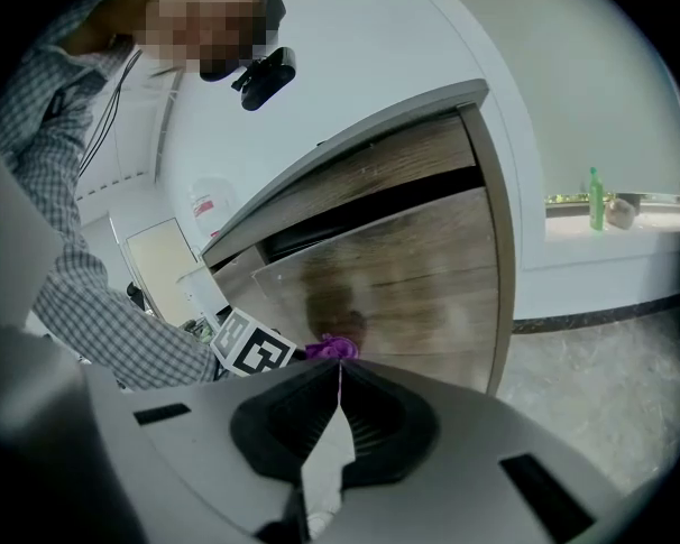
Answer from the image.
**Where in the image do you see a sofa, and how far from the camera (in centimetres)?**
not in the image

